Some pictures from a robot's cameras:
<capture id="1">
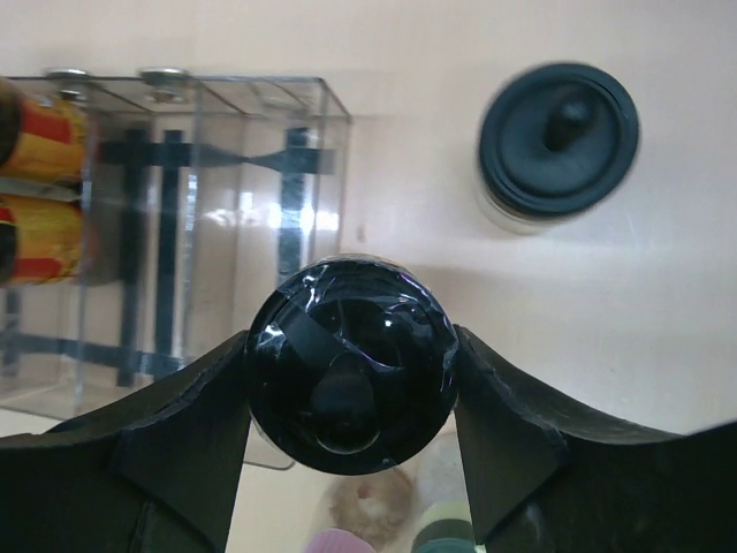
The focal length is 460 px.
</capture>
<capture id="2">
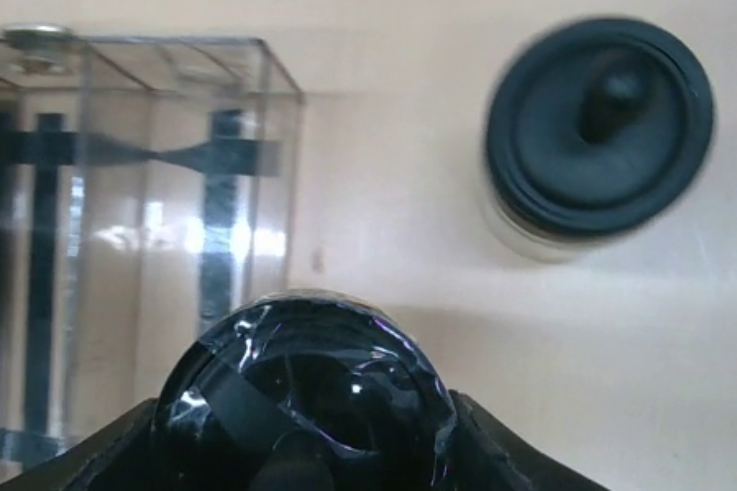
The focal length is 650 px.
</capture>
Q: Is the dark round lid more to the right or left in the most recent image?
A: right
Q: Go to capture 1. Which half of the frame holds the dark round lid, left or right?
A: right
